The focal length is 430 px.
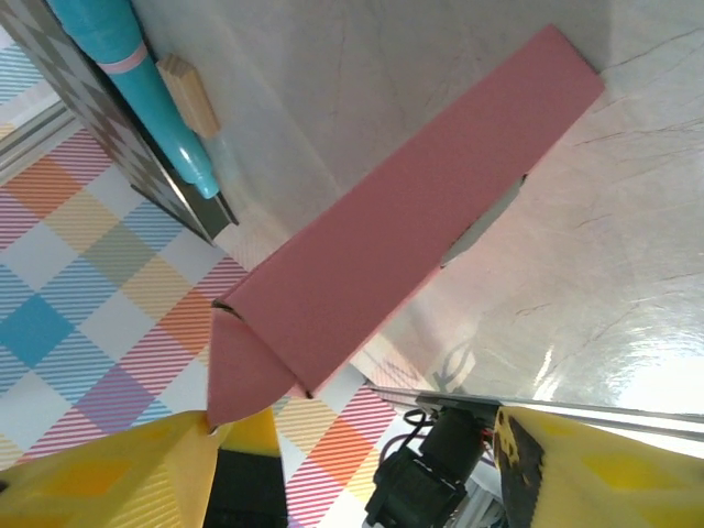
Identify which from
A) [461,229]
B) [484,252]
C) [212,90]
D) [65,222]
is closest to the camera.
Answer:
[461,229]

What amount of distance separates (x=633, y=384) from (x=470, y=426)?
0.266 meters

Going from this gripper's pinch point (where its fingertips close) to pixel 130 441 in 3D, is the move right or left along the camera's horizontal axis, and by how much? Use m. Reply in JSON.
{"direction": "left", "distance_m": 0.039}

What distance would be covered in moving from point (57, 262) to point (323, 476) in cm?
58.6

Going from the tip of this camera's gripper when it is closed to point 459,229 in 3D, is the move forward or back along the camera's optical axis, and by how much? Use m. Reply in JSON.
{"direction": "forward", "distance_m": 0.019}

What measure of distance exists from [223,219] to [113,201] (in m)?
0.366

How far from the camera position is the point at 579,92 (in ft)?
0.430

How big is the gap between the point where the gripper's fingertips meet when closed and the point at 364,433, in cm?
74.8

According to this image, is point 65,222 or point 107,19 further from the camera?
point 65,222

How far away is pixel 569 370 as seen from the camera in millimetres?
280

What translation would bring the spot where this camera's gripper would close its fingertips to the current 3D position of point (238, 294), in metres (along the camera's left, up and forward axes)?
(0.025, 0.029, 0.003)

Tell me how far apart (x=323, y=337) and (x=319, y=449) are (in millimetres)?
734

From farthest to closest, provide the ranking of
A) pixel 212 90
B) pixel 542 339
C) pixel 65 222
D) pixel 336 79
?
pixel 65 222, pixel 212 90, pixel 542 339, pixel 336 79

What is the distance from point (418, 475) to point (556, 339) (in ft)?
0.859

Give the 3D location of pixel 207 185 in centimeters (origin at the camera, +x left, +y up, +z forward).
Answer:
(14.3, 8.2, 44.2)

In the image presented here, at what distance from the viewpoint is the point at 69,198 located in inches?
29.54

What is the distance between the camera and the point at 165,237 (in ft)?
2.545

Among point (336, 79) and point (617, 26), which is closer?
point (617, 26)

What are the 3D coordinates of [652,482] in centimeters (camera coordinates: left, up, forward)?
(-4.4, -3.1, 6.2)

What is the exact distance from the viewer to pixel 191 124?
35.3 centimetres

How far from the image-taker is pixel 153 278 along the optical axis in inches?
29.73

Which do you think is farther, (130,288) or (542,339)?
(130,288)

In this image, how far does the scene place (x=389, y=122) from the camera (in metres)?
0.216

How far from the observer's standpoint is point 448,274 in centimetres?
29.2

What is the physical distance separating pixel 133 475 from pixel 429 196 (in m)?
0.087

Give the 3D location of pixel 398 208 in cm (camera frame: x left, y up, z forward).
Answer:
(-1.3, 1.4, 10.9)

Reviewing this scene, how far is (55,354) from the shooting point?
692 mm
